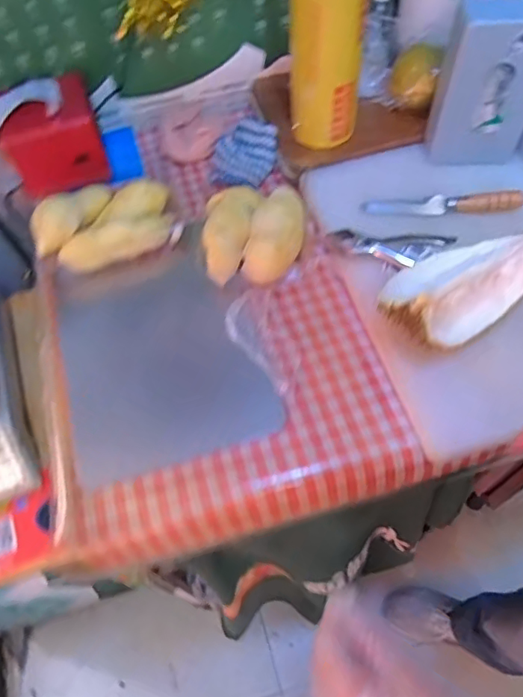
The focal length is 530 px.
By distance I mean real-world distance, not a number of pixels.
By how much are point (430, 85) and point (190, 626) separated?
3.880 feet

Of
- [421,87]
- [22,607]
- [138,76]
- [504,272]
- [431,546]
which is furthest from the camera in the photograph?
[431,546]

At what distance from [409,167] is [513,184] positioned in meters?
0.141

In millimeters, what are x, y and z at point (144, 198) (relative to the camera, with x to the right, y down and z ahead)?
(-157, -202, 717)

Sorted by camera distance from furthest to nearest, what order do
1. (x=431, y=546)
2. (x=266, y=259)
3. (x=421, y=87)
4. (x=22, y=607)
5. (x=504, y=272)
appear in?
(x=431, y=546), (x=22, y=607), (x=421, y=87), (x=266, y=259), (x=504, y=272)

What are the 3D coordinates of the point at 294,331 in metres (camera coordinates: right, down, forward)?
(0.041, -0.021, 0.654)

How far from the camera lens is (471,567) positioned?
121.2cm

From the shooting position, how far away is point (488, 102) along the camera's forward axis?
0.663 metres

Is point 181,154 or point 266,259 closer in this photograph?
point 266,259

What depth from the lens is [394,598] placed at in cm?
121.1

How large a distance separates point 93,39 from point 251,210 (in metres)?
0.343

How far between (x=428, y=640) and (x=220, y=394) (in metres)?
0.732

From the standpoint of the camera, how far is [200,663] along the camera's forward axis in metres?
1.202

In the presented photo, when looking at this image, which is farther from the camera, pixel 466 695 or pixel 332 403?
pixel 466 695

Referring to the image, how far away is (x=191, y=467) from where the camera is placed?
22.50 inches

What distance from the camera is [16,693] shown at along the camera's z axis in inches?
46.62

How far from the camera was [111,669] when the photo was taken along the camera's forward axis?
3.926ft

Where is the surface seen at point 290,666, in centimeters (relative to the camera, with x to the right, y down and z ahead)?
(6.5, 72.1, 120.8)

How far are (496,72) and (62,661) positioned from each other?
1383 millimetres

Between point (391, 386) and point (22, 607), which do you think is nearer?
point (391, 386)

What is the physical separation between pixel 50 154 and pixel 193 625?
103.8cm

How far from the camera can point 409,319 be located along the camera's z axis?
53.8 centimetres

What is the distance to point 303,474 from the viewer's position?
570mm
